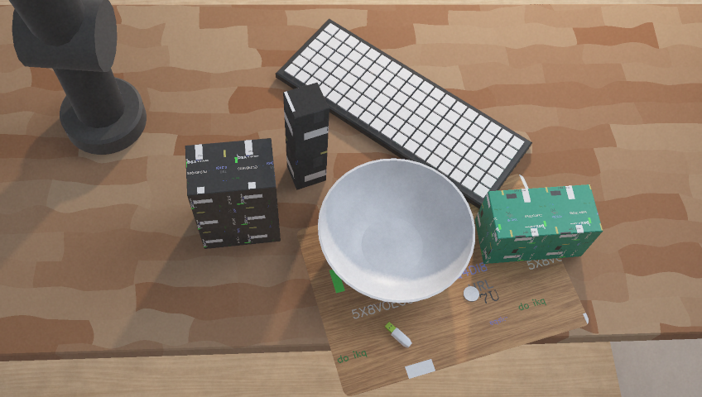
I want to know how far the point at (x=521, y=78) is from the keyboard at (x=406, y=111). I need it in meters. No need to be exact. Just the number.
0.19
Depth of the keyboard at (x=406, y=111) from the viewer, in meters? No need to be exact. Just the number.
1.05
does the bowl at (x=396, y=230) sit closer to the lens than the point at (x=269, y=164) does
(yes/no)
no
